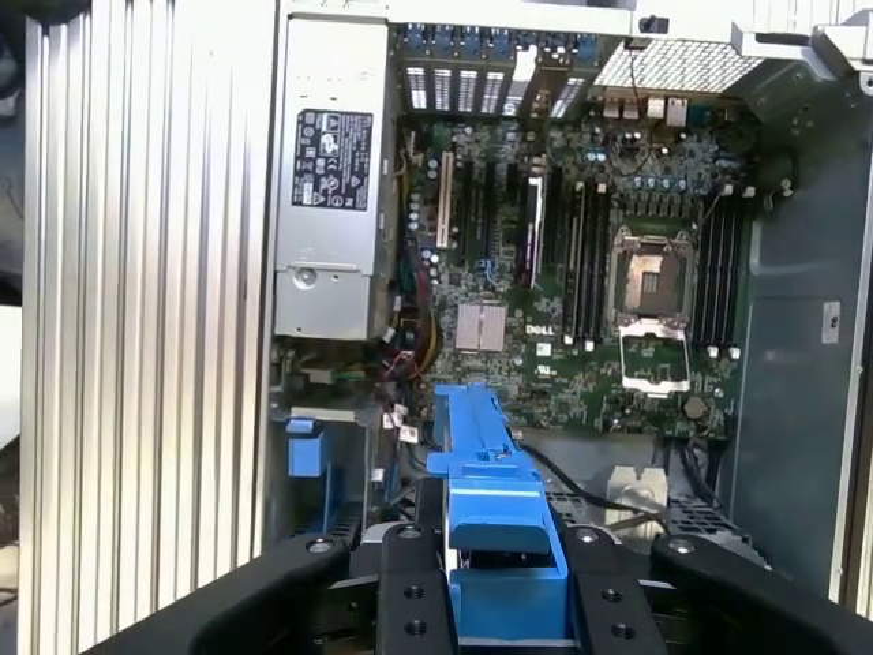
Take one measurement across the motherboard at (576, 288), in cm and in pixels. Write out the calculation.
True span ~ 29.0 cm
Endpoints: (572, 429), (581, 120)
Span in the image = sqrt((581 - 572)**2 + (429 - 120)**2) = 309 px
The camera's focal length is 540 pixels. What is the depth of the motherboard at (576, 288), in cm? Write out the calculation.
Distance from the camera = focal length * true span / span in the image = 540 * 29.0 / 309 = 50.7 cm
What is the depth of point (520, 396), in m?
0.516
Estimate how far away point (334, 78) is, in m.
0.356
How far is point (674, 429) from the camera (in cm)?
51.6
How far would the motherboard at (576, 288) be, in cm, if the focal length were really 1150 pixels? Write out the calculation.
Distance from the camera = focal length * true span / span in the image = 1150 * 29.0 / 309 = 107.9 cm
